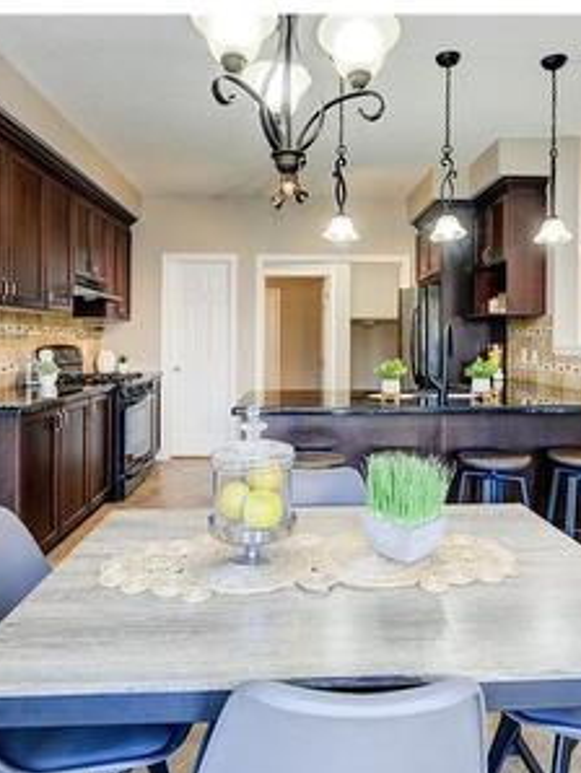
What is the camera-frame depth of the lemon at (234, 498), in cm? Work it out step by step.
Opposite edges: (237, 480), (227, 520)
Real size across the view ≈ 8.4 cm
Apparent size = √((237 − 227)² + (520 − 480)²) = 41 px
Focal length ≈ 750 px
Depth = focal length × real size ÷ apparent size = 750 × 8.4 ÷ 41 = 153.7 cm
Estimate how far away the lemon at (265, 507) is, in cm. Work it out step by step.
Opposite edges: (242, 509), (284, 509)
Real size across the view ≈ 8.4 cm
Apparent size = 284 − 242 = 42 px
Depth = focal length × real size ÷ apparent size = 750 × 8.4 ÷ 42 = 150.0 cm
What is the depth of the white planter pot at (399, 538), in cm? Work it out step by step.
Opposite edges: (363, 530), (443, 535)
Real size across the view ≈ 17.0 cm
Apparent size = √((443 − 363)² + (535 − 530)²) = 80 px
Depth = focal length × real size ÷ apparent size = 750 × 17.0 ÷ 80 = 159.4 cm
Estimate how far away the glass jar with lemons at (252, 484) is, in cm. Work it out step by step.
Opposite edges: (253, 405), (250, 564)
Real size across the view ≈ 33.1 cm
Apparent size = √((253 − 250)² + (564 − 405)²) = 159 px
Depth = focal length × real size ÷ apparent size = 750 × 33.1 ÷ 159 = 156.1 cm
